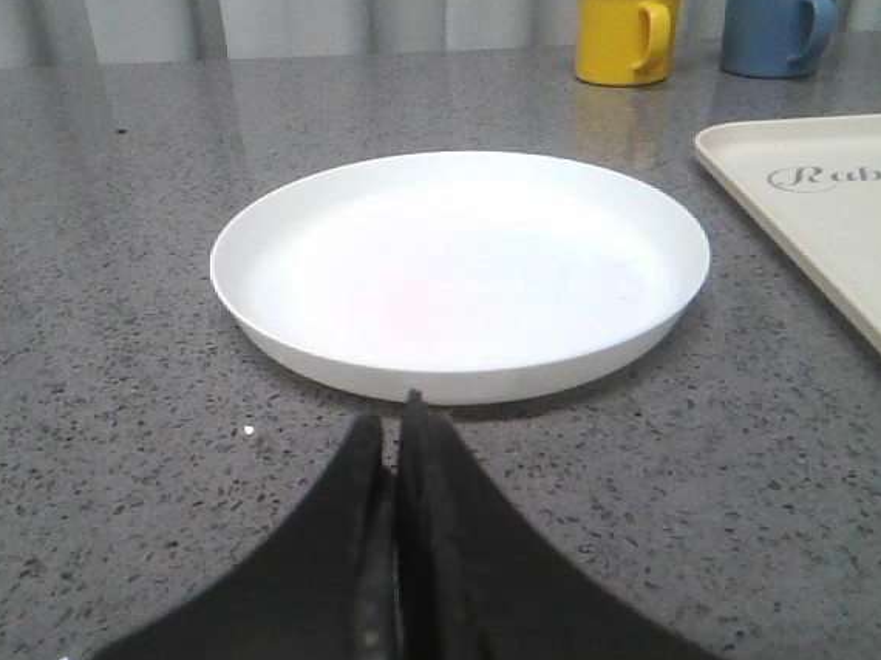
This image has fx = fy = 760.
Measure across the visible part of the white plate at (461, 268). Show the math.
Physical size ≈ 16.9 cm
Opposite edges: (210, 278), (707, 278)
Apparent size = 707 − 210 = 497 px
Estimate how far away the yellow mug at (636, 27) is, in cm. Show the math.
Physical size ≈ 6.8 cm
Opposite edges: (578, 27), (674, 27)
Apparent size = 674 − 578 = 96 px
Distance = focal length × physical size / apparent size = 760 × 6.8 / 96 = 53.8 cm
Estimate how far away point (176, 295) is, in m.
0.304
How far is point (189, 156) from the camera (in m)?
0.456
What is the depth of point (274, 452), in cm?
21.7
